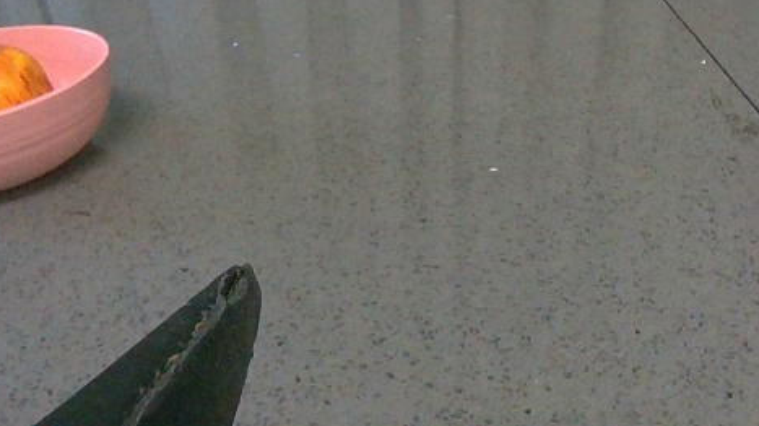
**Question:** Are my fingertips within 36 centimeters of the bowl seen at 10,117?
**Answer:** yes

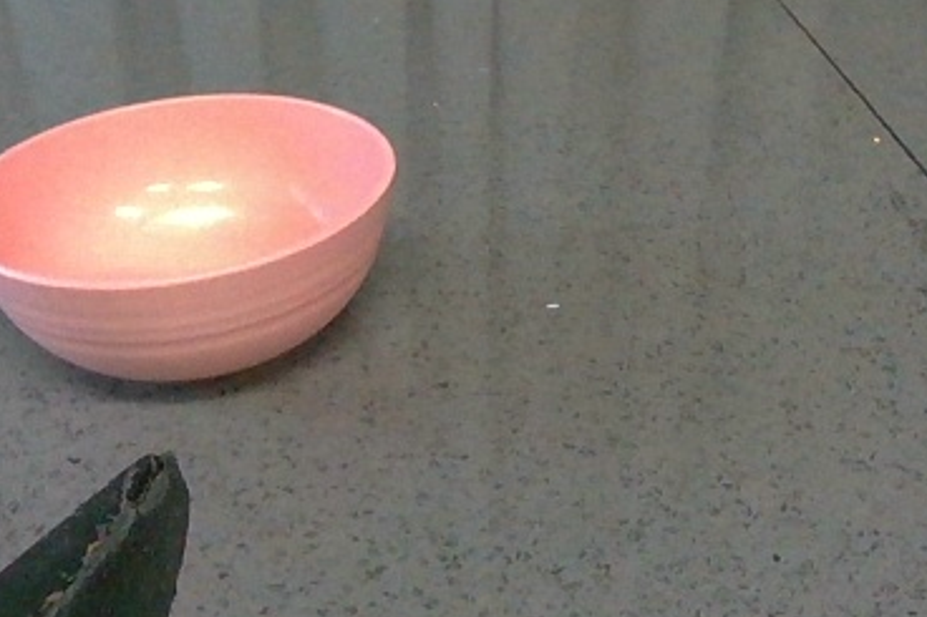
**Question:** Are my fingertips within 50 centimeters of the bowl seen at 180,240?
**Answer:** yes

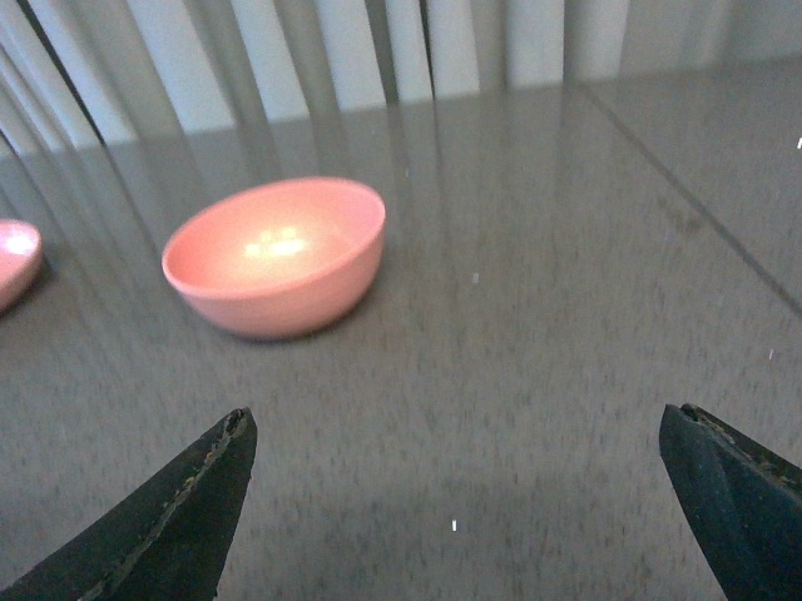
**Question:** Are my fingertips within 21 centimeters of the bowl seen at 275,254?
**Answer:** no

